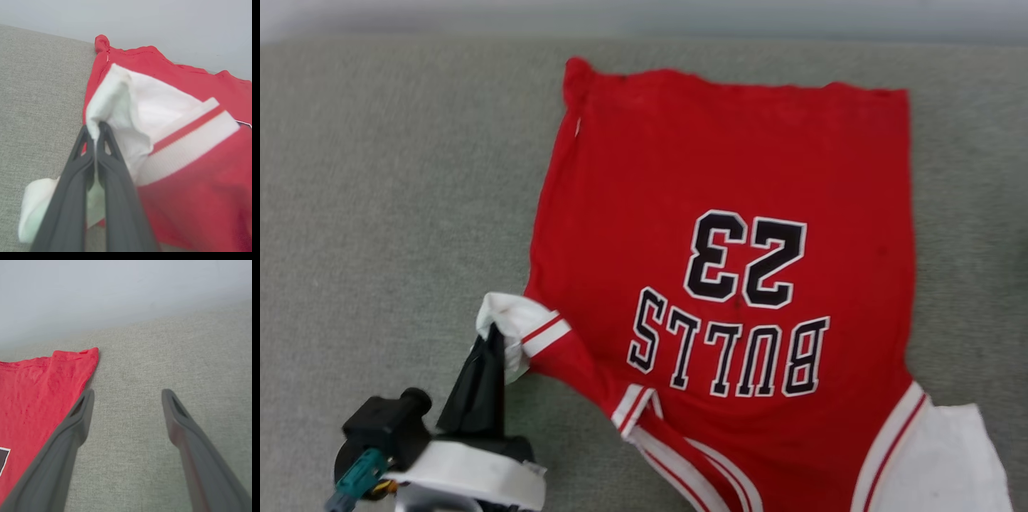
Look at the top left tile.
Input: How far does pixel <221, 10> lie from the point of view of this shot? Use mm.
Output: 519 millimeters
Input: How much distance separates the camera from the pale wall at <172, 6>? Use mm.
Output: 496 millimeters
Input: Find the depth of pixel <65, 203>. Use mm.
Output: 63 millimeters
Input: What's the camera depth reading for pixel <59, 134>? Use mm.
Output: 192 millimeters
